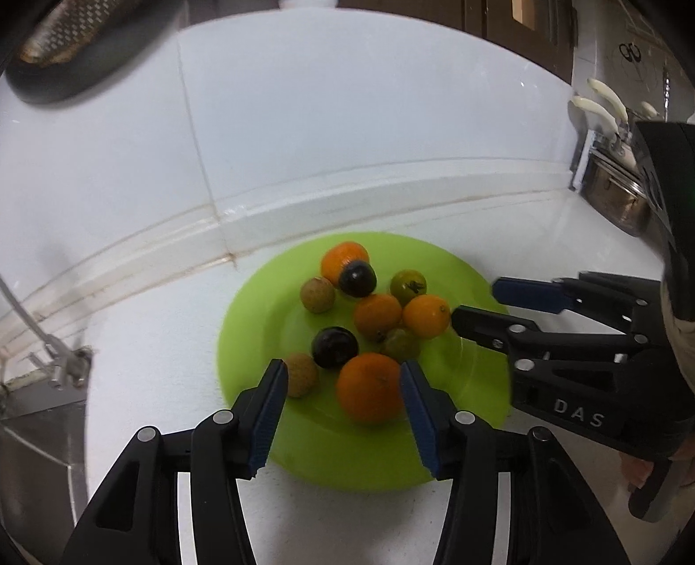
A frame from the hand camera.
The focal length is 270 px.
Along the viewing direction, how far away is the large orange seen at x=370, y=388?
It's roughly 13cm from the lens.
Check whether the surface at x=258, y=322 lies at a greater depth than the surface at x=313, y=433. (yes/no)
yes
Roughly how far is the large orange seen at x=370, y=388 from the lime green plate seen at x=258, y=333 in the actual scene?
The distance is about 10cm.
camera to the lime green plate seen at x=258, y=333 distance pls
Maybe 19cm.
